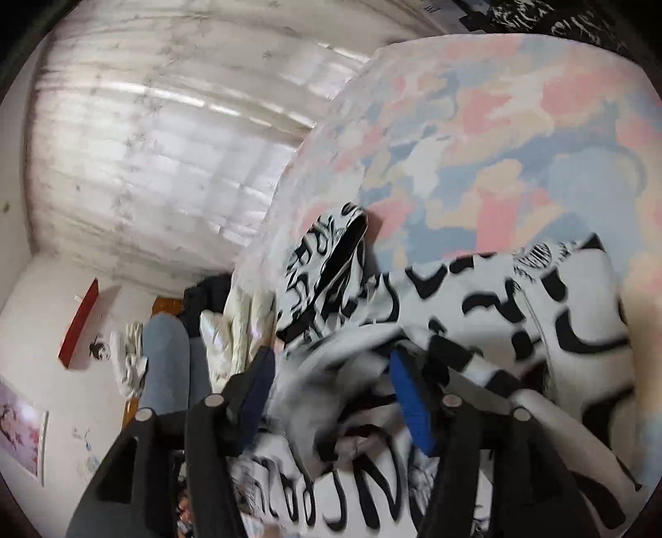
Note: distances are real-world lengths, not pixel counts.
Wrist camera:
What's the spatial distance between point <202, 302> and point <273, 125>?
42.9 inches

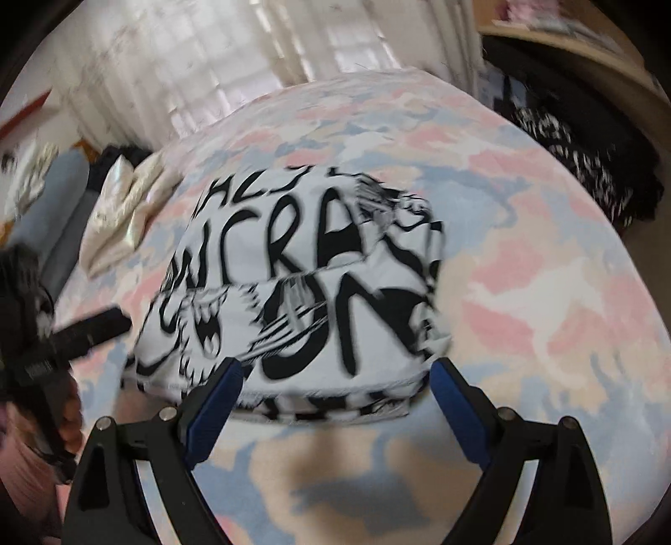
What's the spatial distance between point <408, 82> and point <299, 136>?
17.7 inches

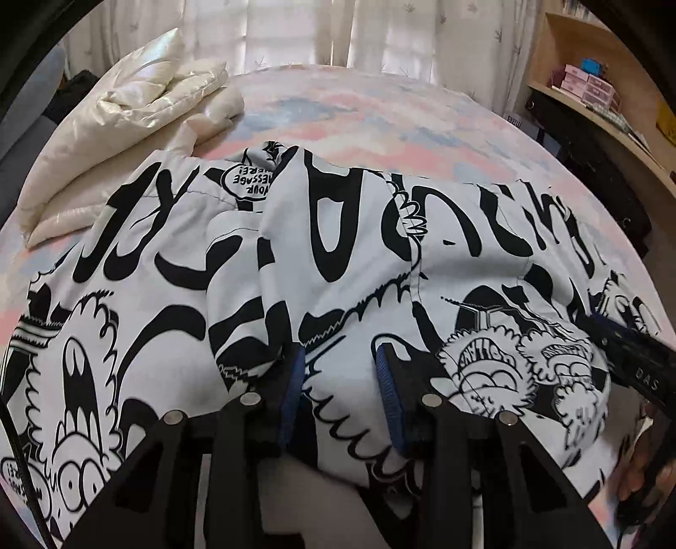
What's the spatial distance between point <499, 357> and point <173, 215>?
8.5 inches

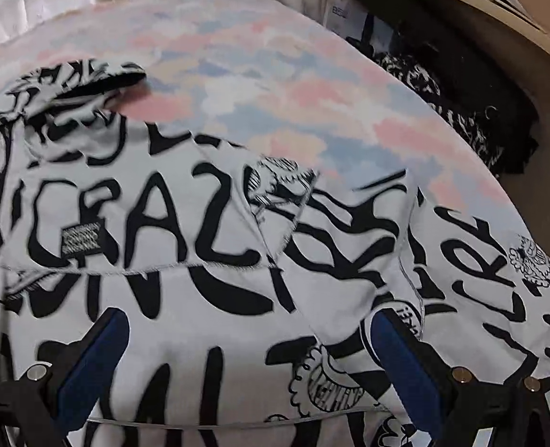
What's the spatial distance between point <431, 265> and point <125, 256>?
9.7 inches

